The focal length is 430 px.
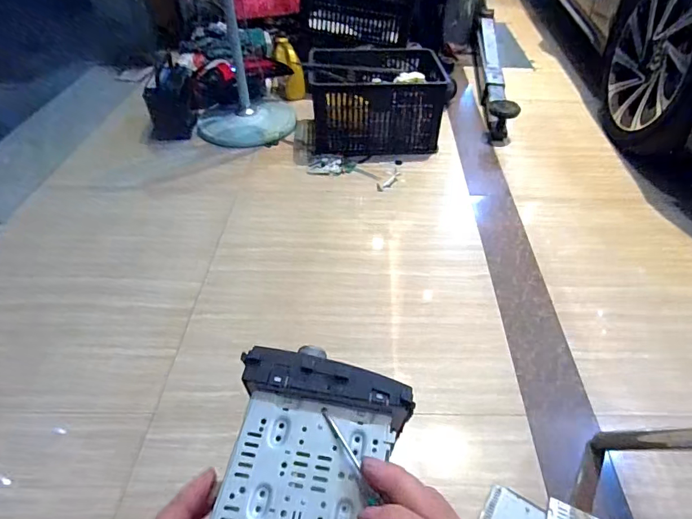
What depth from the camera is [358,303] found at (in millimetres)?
1156

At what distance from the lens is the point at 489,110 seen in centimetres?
185.4

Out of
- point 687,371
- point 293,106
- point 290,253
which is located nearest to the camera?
point 687,371

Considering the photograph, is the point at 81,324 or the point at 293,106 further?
the point at 293,106

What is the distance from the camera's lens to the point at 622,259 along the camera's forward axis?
126.6cm

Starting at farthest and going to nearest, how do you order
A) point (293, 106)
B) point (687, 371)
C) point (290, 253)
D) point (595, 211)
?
point (293, 106) > point (595, 211) > point (290, 253) > point (687, 371)

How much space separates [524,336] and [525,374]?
0.111 metres

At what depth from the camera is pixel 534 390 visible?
0.966 meters

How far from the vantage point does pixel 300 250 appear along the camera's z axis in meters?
1.337

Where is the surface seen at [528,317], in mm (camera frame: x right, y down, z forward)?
(490, 156, 1110)

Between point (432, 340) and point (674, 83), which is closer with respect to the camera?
point (432, 340)

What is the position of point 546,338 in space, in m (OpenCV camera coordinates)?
(0.515, 0.202, 1.062)

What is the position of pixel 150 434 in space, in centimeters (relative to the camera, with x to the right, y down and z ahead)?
(-40.3, 36.2, 92.7)

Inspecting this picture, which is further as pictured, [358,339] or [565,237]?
[565,237]

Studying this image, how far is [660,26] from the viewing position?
58.72 inches

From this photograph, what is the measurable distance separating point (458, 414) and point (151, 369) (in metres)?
0.719

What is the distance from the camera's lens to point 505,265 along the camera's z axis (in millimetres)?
1251

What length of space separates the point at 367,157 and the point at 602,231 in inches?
35.74

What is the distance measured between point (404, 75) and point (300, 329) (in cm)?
109.2

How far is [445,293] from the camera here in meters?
1.195

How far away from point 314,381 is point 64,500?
0.860m

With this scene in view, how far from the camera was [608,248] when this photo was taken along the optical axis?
1317mm

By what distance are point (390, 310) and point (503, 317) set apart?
1.004 ft
